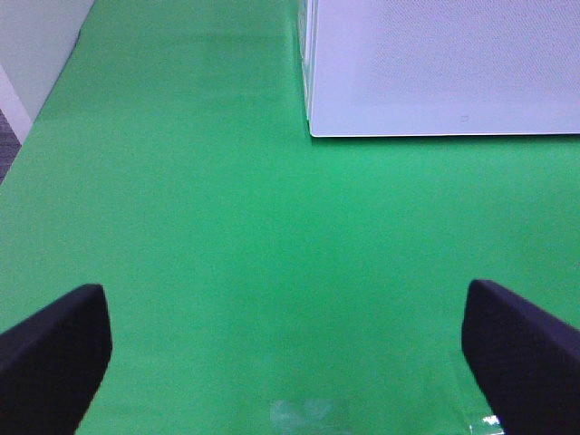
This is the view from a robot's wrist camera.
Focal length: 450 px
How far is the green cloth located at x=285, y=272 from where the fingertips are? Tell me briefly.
Approximately 29.7 cm.
